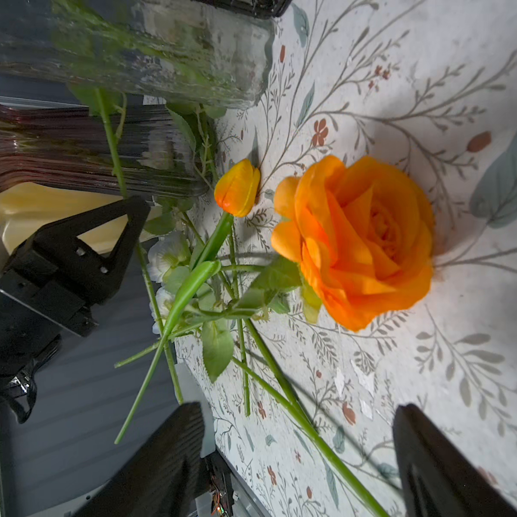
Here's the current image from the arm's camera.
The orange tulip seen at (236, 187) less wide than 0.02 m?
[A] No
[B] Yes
[A]
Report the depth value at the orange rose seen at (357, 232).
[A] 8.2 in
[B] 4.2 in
[B]
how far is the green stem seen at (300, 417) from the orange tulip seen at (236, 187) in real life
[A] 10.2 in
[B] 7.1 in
[B]
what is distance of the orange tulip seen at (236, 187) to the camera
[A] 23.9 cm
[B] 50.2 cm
[A]
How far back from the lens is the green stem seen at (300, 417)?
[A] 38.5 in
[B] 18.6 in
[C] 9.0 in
[C]
